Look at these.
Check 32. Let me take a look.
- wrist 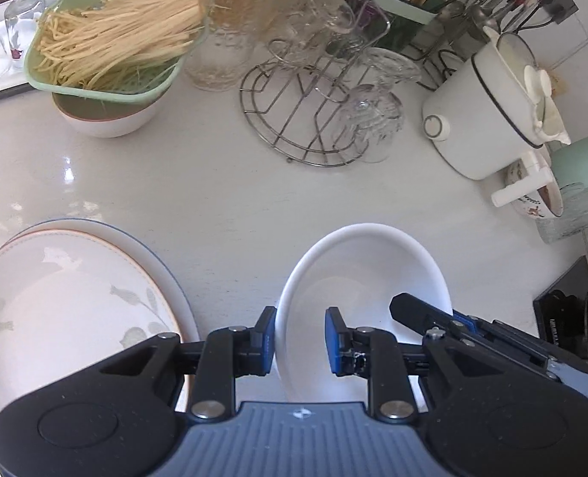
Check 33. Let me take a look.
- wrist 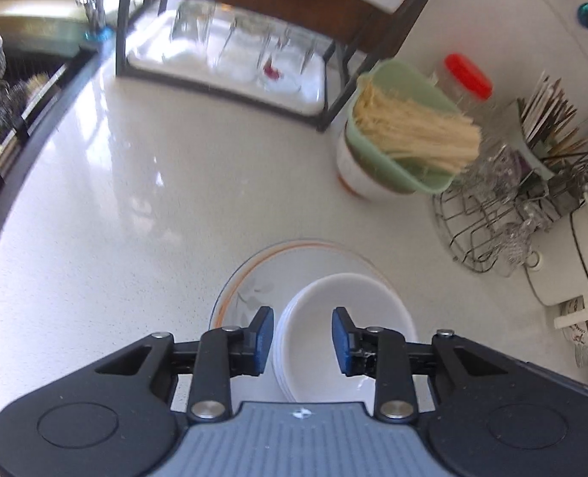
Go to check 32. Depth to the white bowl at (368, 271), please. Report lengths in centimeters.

around 19.4 cm

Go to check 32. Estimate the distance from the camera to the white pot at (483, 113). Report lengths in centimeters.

around 35.0 cm

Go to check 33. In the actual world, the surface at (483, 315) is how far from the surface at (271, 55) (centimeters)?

around 48.9 cm

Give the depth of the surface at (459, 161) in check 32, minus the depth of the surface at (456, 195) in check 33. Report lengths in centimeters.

-6.5 cm

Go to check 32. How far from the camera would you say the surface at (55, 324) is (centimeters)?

around 19.6 cm

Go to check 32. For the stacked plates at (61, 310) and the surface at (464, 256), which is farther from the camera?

the surface at (464, 256)

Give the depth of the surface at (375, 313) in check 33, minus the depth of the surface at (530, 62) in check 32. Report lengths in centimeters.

-6.4 cm

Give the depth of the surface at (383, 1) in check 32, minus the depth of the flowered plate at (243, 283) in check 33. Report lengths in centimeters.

7.2 cm

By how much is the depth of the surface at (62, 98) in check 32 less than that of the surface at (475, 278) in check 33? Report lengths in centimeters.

25.1 cm

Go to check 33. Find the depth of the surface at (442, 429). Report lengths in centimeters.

around 4.9 cm

